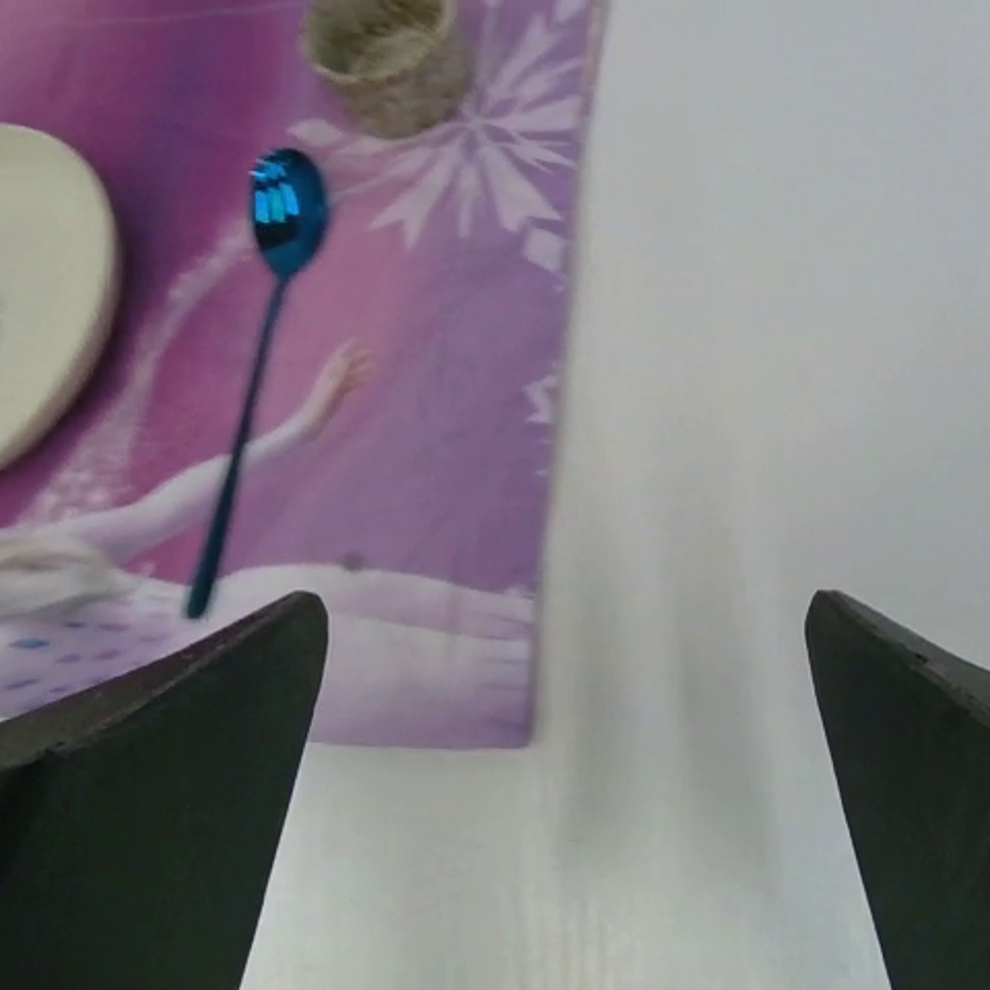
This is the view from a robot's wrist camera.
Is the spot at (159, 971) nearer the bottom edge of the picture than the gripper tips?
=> yes
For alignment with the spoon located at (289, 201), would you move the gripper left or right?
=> left
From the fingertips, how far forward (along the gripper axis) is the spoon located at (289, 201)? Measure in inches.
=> about 9.7 inches
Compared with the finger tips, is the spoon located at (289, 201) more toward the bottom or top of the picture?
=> top
